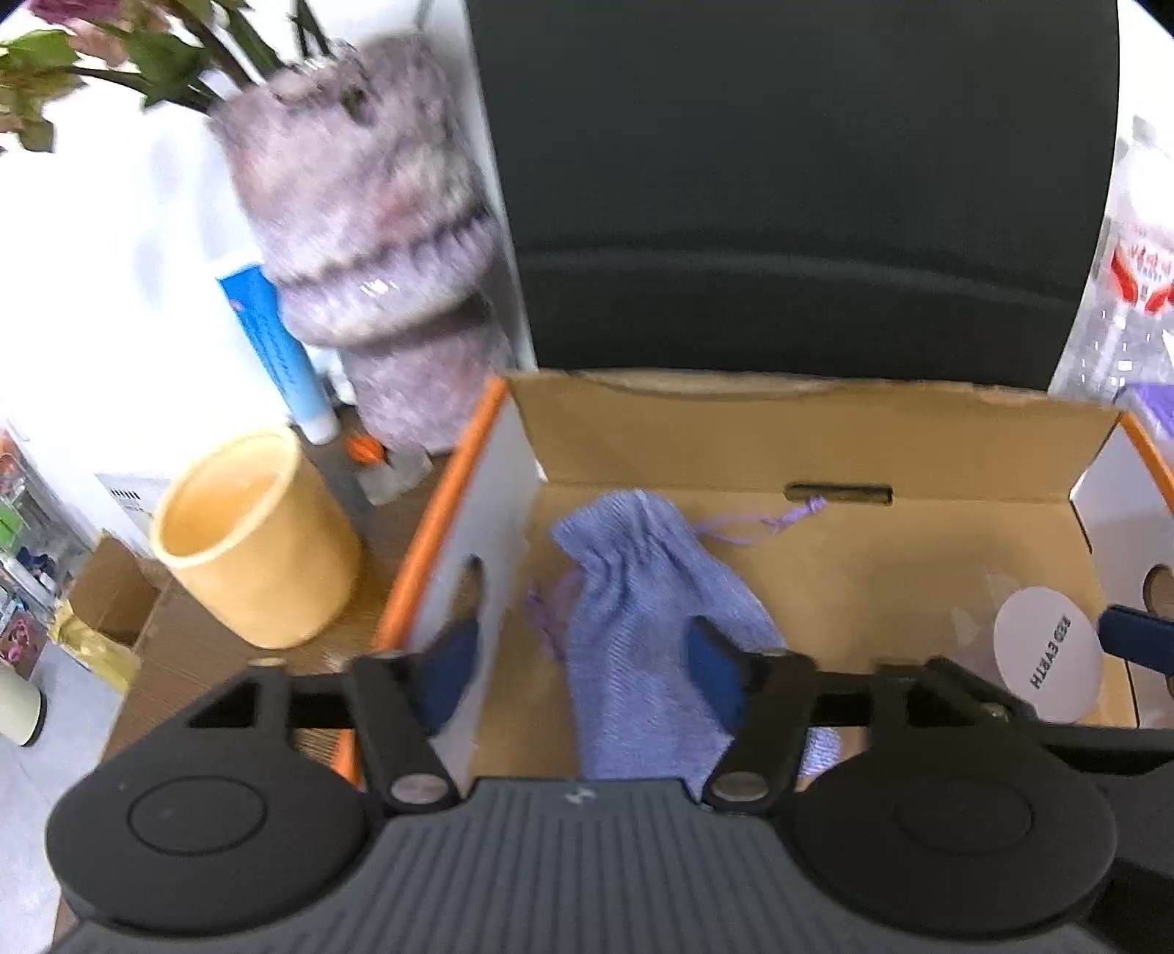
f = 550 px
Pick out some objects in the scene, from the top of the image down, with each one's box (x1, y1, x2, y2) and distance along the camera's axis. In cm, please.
- black monitor: [470, 0, 1118, 387]; 15.3 cm
- pink stone vase: [211, 33, 510, 451]; 19.9 cm
- blue and white tube: [216, 255, 340, 445]; 28.4 cm
- cardboard box: [376, 373, 1174, 784]; 23.3 cm
- yellow cup: [150, 429, 361, 649]; 20.4 cm
- blue drawstring pouch: [551, 491, 839, 796]; 21.8 cm

